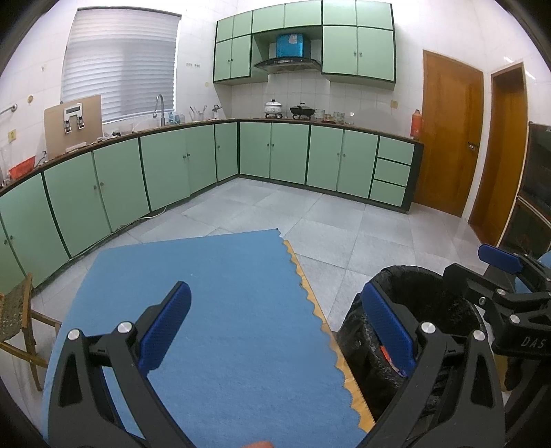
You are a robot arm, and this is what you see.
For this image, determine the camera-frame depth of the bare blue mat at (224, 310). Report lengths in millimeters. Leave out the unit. 353
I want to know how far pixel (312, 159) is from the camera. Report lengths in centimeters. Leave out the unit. 222.1
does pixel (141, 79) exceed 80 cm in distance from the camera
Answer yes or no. Yes
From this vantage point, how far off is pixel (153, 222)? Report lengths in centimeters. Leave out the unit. 163.7
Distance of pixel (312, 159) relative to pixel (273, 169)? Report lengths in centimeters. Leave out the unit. 52.4
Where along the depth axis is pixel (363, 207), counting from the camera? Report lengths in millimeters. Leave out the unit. 2060
